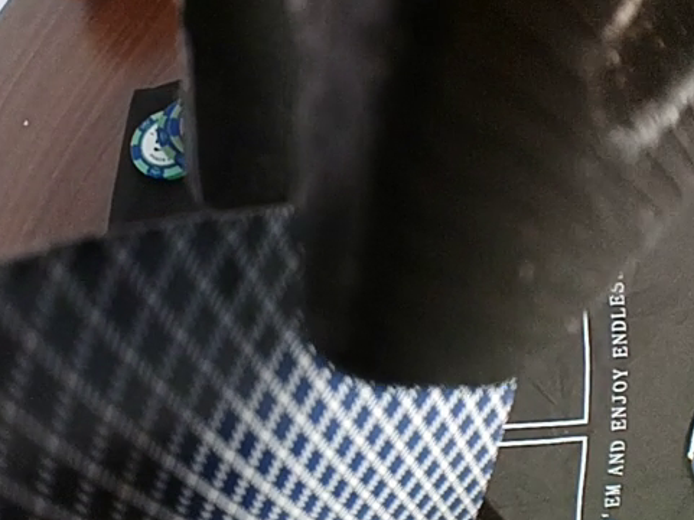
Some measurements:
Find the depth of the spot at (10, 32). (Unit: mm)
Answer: Around 303 mm.
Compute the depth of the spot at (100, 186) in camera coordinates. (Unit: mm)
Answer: Around 254 mm.
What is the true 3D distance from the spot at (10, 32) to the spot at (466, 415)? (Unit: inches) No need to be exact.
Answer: Around 17 in.
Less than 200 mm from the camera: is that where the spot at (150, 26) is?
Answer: Nope.
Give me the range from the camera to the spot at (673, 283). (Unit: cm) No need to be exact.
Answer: Around 20 cm.
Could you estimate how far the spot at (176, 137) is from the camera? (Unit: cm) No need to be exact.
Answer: Around 23 cm.
